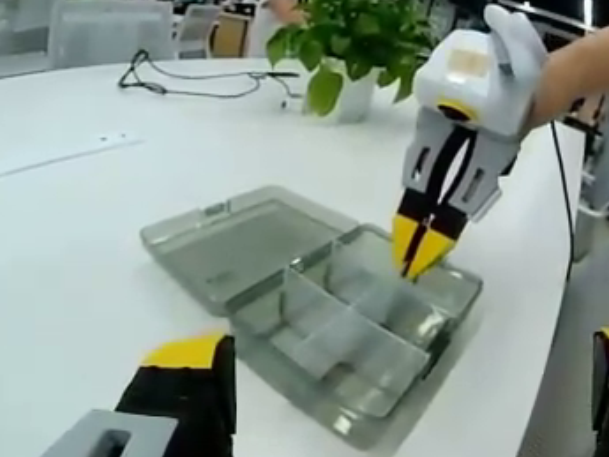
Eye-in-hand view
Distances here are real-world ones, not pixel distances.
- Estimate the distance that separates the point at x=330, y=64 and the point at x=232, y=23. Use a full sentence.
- The point at x=232, y=23 lies at a distance from the point at x=330, y=64 of about 4.04 m.
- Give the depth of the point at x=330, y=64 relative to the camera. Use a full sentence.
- Relative to the camera, the point at x=330, y=64 sits at a depth of 0.66 m.
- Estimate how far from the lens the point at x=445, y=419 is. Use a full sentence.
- The point at x=445, y=419 is at a depth of 0.21 m.
